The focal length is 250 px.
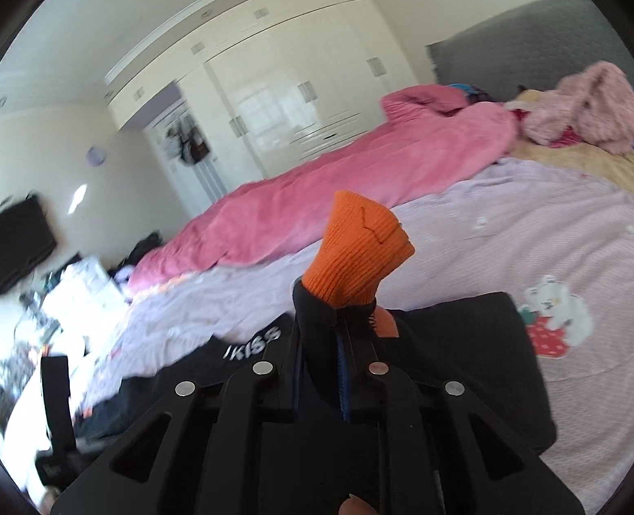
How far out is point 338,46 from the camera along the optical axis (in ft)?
6.37

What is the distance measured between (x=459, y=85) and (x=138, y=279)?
191.2cm

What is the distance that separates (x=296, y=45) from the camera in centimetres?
192.6

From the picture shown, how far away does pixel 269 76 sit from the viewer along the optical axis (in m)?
2.09

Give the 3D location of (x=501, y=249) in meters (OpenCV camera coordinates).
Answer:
(0.230, -0.010, 0.252)

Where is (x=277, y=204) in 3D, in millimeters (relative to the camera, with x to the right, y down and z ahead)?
(-84, -114, 530)

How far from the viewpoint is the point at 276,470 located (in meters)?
0.15

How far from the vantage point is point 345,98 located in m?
2.25

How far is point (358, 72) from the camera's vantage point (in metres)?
2.09

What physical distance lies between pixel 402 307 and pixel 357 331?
0.19m

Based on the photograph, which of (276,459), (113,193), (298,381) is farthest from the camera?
(113,193)

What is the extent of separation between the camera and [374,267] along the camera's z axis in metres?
0.10

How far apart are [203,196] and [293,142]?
164.9 centimetres

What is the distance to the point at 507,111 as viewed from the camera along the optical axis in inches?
20.54

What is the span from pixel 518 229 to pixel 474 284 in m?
0.12

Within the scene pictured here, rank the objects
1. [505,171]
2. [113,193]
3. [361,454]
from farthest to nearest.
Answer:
[113,193], [505,171], [361,454]

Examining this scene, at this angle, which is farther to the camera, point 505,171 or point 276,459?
point 505,171

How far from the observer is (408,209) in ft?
1.41

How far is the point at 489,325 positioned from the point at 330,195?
357 millimetres

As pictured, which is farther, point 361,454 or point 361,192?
point 361,192

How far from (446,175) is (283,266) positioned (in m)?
0.37

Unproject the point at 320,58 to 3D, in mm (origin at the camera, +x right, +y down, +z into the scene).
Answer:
(30, -2079, 2014)

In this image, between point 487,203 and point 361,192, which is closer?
point 487,203
